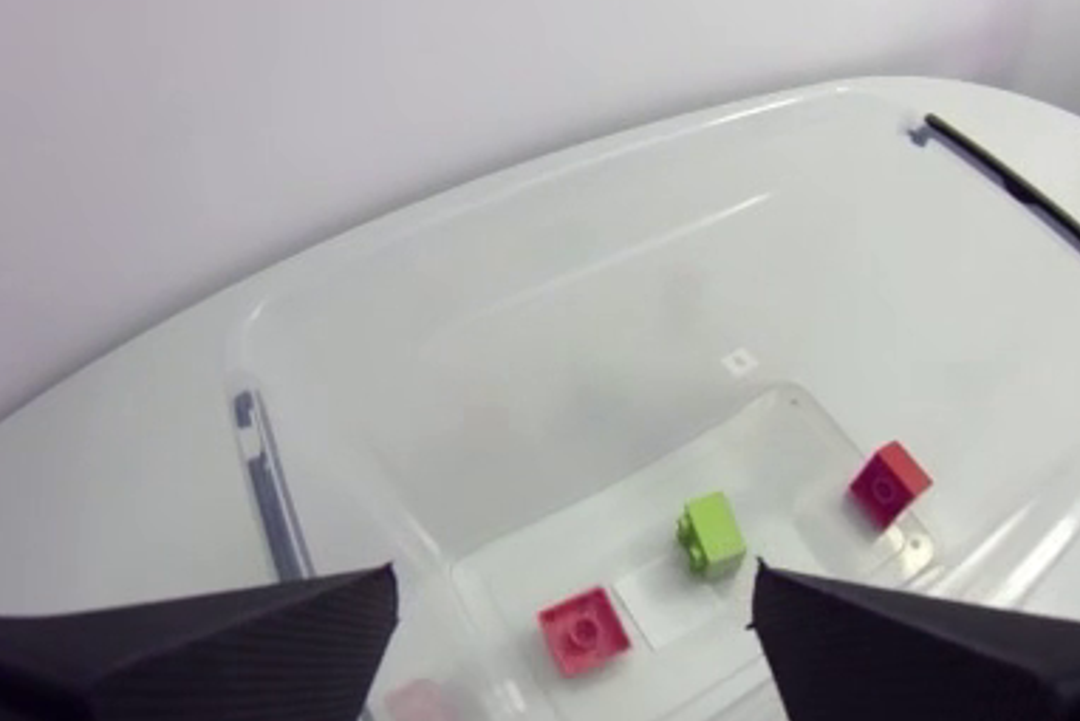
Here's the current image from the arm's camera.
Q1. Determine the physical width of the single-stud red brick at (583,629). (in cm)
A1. 3.4 centimeters

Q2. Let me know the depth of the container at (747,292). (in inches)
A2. 11.3 inches

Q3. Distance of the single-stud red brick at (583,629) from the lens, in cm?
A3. 27.1 centimeters

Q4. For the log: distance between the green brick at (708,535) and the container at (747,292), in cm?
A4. 11.3 centimeters

